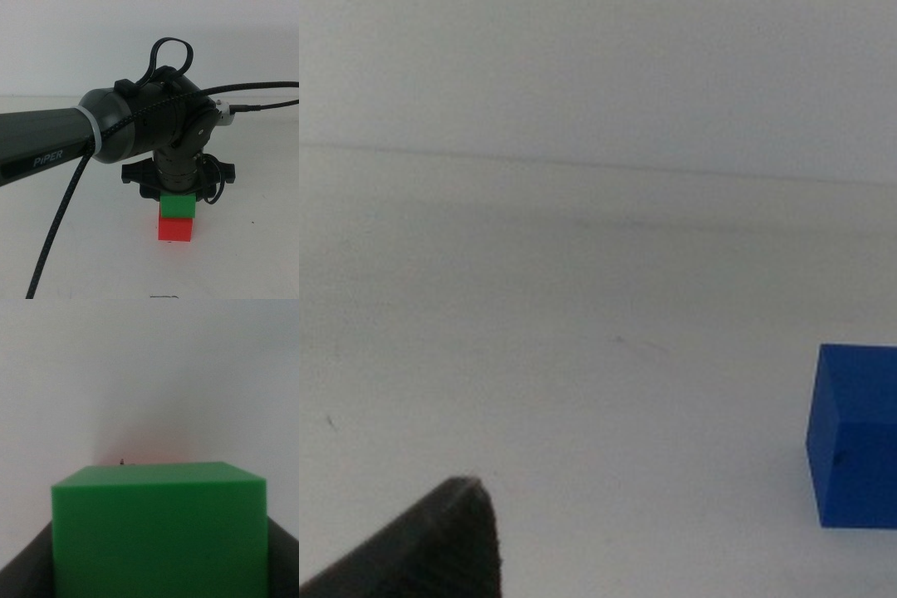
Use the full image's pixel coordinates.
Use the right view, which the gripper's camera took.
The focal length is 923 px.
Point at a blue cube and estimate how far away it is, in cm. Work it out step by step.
Pixel: (887, 435)
Opposite edges: (887, 530), (895, 347)
Span in pixels = √((895 - 887)² + (530 - 347)²) = 183 px
Physical span ≈ 6.9 cm
Depth = focal length · physical span / span in pixels = 923 · 6.9 / 183 = 34.8 cm
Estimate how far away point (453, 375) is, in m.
0.411
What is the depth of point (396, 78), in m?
0.604
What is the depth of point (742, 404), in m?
0.409
